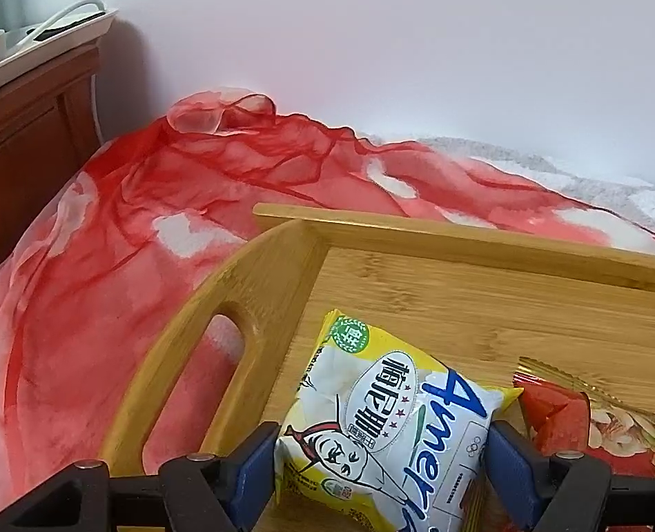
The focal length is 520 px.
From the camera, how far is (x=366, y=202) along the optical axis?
327mm

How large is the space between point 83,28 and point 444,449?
47.0 cm

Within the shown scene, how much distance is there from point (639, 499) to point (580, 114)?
42.9cm

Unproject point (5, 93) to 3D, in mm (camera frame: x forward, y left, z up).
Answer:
(329, 253, 137)

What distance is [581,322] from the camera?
0.22 m

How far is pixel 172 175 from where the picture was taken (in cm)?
40.2

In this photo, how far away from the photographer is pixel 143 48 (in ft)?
1.62

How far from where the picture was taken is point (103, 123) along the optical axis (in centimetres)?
55.1

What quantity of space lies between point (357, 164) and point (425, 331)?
183 mm

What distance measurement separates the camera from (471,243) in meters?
0.25

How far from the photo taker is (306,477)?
13.8 cm

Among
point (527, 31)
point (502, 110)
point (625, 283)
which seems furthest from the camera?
point (502, 110)

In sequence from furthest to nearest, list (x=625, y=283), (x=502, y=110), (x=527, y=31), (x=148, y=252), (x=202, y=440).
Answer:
1. (x=502, y=110)
2. (x=527, y=31)
3. (x=148, y=252)
4. (x=625, y=283)
5. (x=202, y=440)

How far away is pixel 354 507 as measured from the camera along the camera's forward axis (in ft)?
0.43

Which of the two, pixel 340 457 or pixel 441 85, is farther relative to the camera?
pixel 441 85

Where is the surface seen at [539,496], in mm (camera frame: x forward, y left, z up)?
(88, -41, -45)

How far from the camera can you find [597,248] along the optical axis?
24.5 cm

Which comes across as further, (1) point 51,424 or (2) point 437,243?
(2) point 437,243

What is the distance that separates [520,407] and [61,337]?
0.22 m

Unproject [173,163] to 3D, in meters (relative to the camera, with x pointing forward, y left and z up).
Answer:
(0.419, 0.131, 0.088)

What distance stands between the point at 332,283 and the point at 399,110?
28.0 cm

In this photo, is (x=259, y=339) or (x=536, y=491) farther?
(x=259, y=339)

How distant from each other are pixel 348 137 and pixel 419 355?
27.3 centimetres
